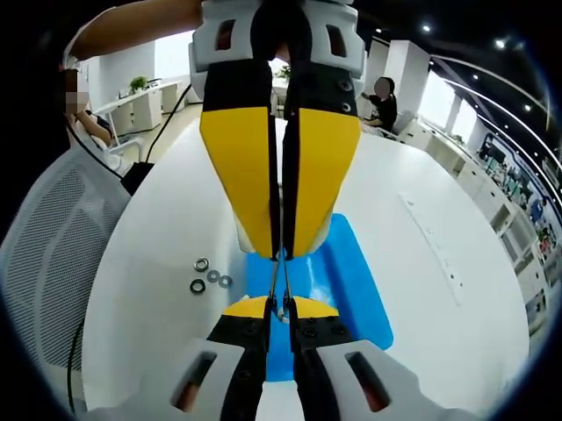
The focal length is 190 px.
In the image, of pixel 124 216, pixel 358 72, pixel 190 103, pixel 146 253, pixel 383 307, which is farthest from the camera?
pixel 190 103

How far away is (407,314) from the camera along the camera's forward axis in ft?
0.594

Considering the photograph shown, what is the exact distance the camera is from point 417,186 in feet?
1.435

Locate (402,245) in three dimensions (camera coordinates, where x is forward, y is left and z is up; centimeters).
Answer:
(27.1, -20.8, -5.4)

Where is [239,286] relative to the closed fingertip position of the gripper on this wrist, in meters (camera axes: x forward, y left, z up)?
(0.069, 0.053, -0.020)

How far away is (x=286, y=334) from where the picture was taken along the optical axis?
6.28 inches

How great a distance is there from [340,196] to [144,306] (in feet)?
1.168

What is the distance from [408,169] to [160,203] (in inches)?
27.44

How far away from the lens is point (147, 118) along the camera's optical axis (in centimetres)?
220.9

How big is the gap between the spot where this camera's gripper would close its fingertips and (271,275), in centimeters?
8.1

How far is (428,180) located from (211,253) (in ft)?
2.233

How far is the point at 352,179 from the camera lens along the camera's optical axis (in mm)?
393

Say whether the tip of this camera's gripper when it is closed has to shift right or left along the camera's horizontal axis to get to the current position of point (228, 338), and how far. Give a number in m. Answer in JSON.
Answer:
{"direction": "left", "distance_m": 0.025}

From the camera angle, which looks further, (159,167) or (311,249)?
(159,167)

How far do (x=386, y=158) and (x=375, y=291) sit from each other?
0.537 metres

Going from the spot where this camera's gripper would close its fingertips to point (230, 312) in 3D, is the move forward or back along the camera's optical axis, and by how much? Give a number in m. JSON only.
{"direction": "back", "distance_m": 0.045}

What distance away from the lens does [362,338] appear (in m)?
0.152

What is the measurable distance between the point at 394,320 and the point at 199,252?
267 mm

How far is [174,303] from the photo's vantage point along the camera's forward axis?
0.539 ft

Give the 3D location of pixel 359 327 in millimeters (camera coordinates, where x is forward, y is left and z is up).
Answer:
(161, -83, -123)

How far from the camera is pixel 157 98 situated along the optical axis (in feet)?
7.276

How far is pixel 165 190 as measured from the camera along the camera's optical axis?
11.44 inches

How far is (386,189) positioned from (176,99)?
13.418ft

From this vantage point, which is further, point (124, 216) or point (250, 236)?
point (124, 216)

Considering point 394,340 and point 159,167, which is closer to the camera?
point 394,340

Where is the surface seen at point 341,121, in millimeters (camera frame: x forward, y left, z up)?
(50, -18, 29)

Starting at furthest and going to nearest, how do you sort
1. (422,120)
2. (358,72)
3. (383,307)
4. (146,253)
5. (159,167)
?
(422,120)
(159,167)
(146,253)
(383,307)
(358,72)
